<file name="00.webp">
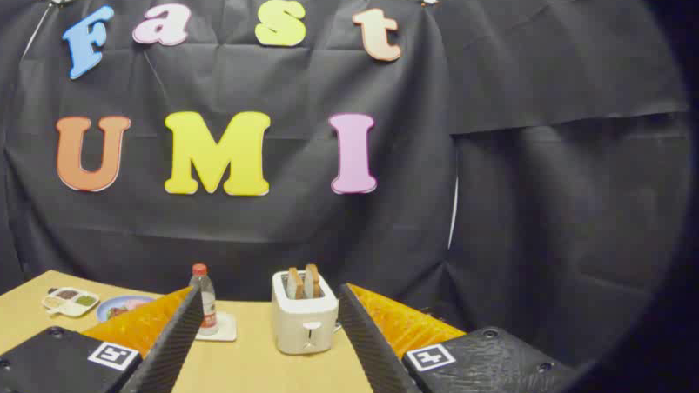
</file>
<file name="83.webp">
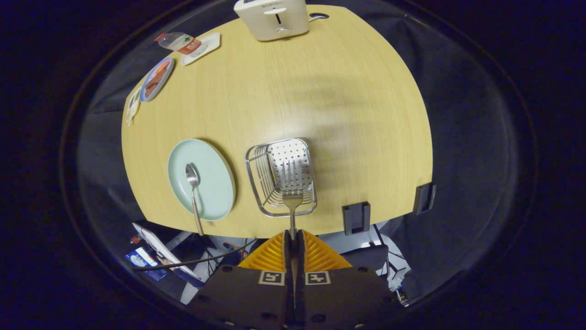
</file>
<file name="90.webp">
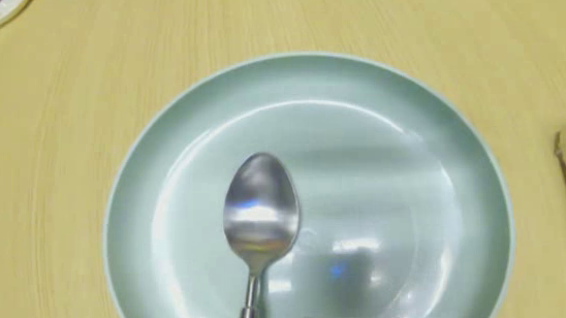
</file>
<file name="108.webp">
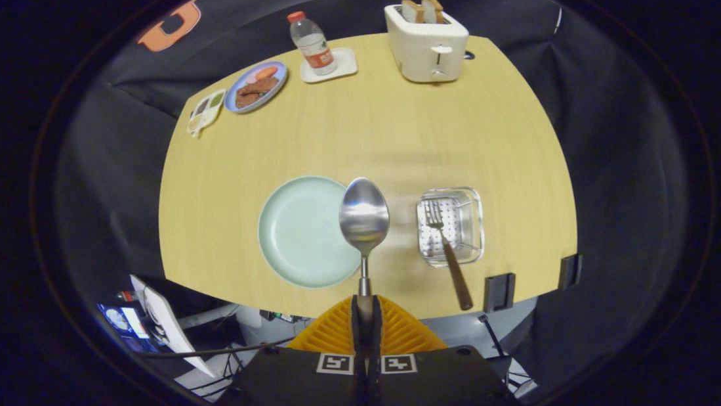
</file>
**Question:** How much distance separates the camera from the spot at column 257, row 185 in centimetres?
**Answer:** 39.2 centimeters.

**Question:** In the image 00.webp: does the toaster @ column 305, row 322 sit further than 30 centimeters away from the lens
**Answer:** Yes.

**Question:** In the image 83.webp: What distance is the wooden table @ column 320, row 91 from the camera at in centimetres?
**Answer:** 22.6 centimeters.

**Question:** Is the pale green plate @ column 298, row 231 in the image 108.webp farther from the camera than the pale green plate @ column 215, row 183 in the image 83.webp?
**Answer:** Yes.

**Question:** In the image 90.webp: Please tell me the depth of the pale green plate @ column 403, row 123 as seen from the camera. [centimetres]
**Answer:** 17.4 centimeters.

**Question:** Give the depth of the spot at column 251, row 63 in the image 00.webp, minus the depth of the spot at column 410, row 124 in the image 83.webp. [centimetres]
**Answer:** 58.5 centimeters.

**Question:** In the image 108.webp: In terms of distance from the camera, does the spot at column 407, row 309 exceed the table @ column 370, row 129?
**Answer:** No.

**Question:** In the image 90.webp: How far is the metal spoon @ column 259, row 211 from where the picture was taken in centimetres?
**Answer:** 15.4 centimeters.

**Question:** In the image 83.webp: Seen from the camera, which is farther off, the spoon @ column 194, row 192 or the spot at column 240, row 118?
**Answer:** The spoon @ column 194, row 192.

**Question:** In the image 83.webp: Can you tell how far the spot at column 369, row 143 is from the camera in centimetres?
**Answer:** 23.9 centimeters.

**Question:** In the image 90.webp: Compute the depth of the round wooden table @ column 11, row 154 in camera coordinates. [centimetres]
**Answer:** 19.9 centimeters.

